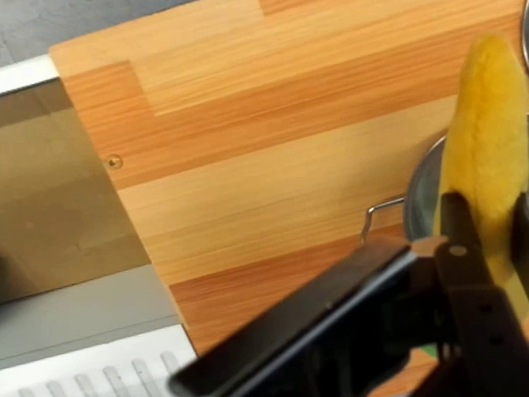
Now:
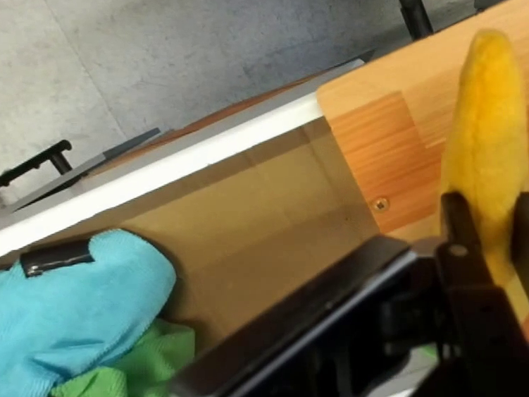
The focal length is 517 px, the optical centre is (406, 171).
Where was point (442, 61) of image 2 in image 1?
[169, 37]
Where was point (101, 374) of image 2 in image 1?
out of view
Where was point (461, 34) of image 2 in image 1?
[184, 16]
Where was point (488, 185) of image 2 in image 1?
moved
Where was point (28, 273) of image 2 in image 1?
out of view
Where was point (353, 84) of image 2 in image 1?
[84, 49]
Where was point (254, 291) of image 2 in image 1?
[53, 233]
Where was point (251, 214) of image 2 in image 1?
[48, 160]
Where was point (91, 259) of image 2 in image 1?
out of view
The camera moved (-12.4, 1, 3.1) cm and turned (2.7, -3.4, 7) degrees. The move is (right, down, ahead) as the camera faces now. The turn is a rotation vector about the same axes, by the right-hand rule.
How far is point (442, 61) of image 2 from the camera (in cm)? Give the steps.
In image 1: (169, 37)
Lens distortion: small
Corrected for the turn = (169, 37) rotated by (-2.7, 3.4, -7) degrees = (195, 93)
Shift in x = 195 - 442 = -247 px
Pixels from centre = 195 - 406 = -211 px
Depth = (focal length · move right - pixels from centre · move ahead) / shift = (517 · (-12.4) - (-211) · 3.1) / (-247) = (-6410.8 - (-654.1)) / (-247) = -5756.7 / (-247) = 23.3 cm
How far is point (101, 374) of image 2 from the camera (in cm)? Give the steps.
In image 1: out of view, so can't triangulate
Estimated depth ≈ 29.2 cm
